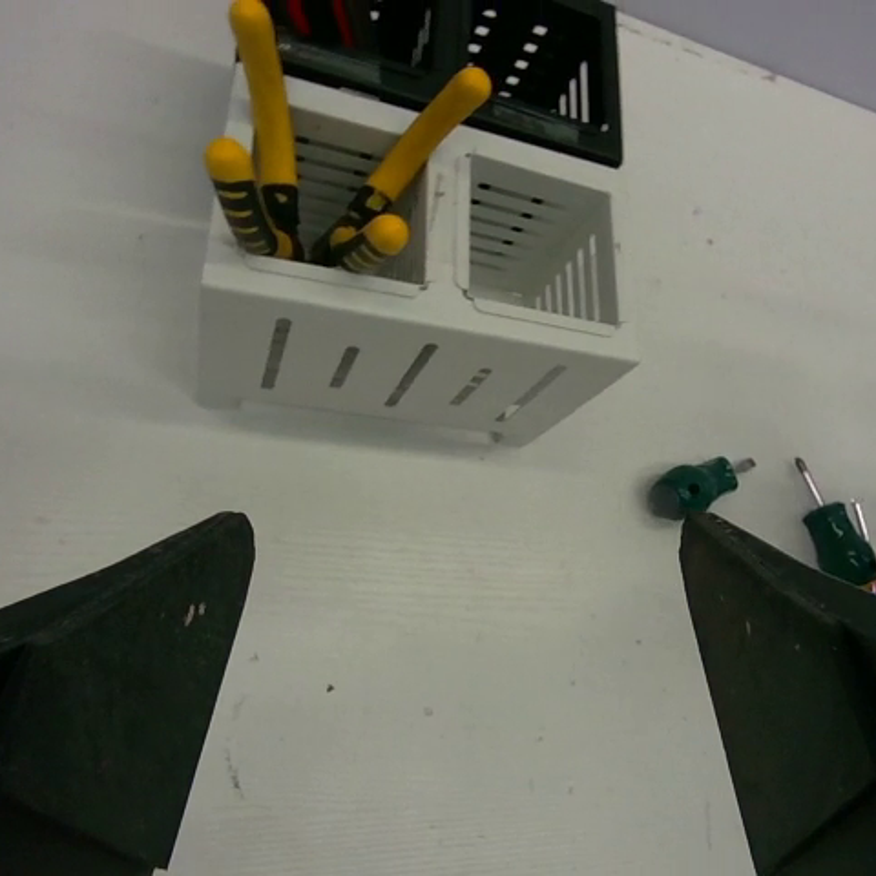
(1) After spinning the image half a turn, is the green screwdriver @ (845,555) on the left-hand side?
Solution: yes
(2) Suppose the green screwdriver @ (845,555) were carried across to the other side of the gripper. Would the gripper then be to the left of it, as the camera sees it?
Solution: no
